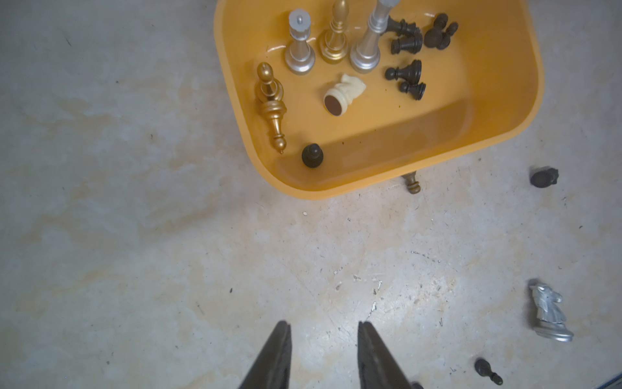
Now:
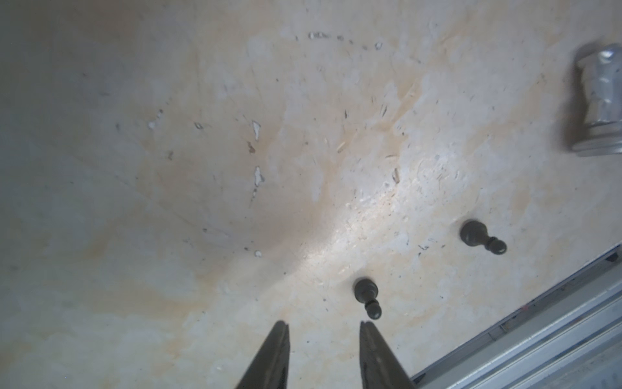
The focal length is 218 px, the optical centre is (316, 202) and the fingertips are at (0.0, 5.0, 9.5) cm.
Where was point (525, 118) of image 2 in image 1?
[507, 306]
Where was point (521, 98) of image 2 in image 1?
[504, 296]
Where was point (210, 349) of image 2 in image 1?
out of view
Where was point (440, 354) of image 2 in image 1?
out of view
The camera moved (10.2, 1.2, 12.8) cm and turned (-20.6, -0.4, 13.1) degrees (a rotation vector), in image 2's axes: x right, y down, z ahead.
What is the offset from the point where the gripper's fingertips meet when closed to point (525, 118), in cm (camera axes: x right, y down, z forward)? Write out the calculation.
In image 1: (507, 306)
Lens distortion: small, but non-square pixels can throw off triangulation
Depth ≈ 12.1 cm
Right of the camera ≈ 11.6 cm
Down from the camera ≈ -4.4 cm
Offset = (right, down, depth) - fingertips = (11.6, -4.4, 12.1) - (0.0, 5.0, 9.5) = (11.6, -9.4, 2.6) cm
If I closed now, would that point be between the fingertips? no
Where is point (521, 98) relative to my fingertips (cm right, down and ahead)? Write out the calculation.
In image 1: (504, 296)
Lens distortion: small, but non-square pixels can throw off triangulation
Depth ≈ 11.7 cm
Right of the camera ≈ 11.0 cm
Down from the camera ≈ -5.3 cm
Offset = (right, down, depth) - fingertips = (11.0, -5.3, 11.7) - (0.0, 5.0, 9.5) = (11.0, -10.3, 2.2) cm
If I closed now, would that point be between the fingertips? no
